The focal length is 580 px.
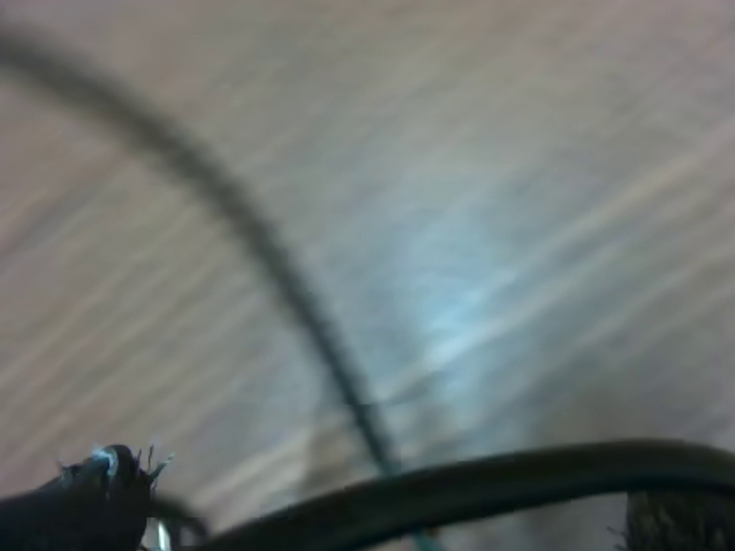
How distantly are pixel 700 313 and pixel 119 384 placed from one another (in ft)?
0.583

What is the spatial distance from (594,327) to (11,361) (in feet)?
0.630

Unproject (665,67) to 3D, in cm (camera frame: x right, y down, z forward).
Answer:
(9.0, -6.3, 16.7)

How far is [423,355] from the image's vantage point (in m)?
0.168

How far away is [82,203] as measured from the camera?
0.684 feet

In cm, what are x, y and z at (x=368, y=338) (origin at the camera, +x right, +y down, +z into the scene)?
(0.1, 1.9, 17.3)

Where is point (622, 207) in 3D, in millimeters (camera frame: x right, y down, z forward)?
(74, -20, 162)

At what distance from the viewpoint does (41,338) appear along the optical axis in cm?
20.2

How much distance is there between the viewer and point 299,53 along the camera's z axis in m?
0.199

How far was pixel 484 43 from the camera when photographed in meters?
0.183

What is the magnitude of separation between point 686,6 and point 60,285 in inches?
8.84

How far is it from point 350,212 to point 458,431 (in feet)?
0.244

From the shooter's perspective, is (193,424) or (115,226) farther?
(115,226)

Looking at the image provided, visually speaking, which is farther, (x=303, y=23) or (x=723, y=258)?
(x=303, y=23)

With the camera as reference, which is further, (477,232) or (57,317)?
(57,317)

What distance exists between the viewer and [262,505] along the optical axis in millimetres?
171

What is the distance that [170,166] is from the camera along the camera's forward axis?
7.98 inches

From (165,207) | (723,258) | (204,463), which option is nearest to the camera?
(723,258)

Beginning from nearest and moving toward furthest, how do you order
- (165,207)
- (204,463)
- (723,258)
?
(723,258), (204,463), (165,207)

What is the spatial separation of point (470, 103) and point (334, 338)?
3.36 inches

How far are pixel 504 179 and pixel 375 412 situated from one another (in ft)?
0.262

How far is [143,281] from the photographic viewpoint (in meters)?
0.196

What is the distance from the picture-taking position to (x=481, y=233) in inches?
6.73
